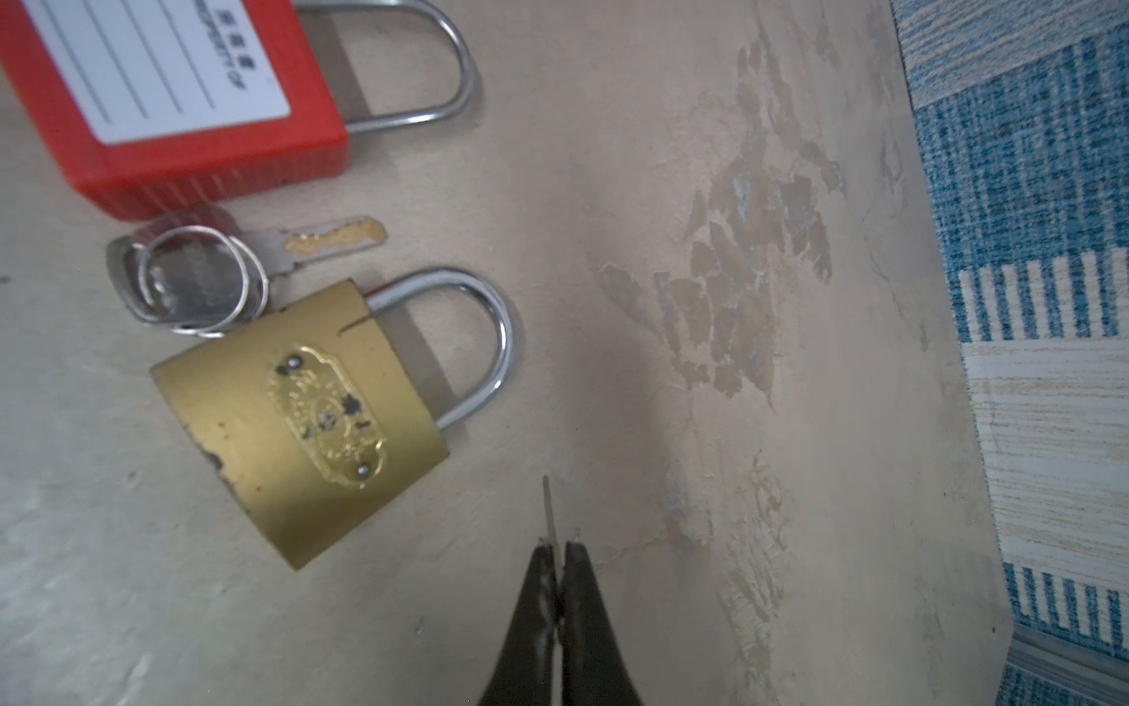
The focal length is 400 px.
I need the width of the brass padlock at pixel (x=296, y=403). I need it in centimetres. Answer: 4.6 centimetres
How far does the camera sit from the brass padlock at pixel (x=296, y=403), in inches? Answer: 3.3 inches
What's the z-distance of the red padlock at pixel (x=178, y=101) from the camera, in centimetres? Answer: 7.1 centimetres
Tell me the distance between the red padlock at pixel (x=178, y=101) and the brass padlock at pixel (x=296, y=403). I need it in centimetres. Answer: 5.5 centimetres
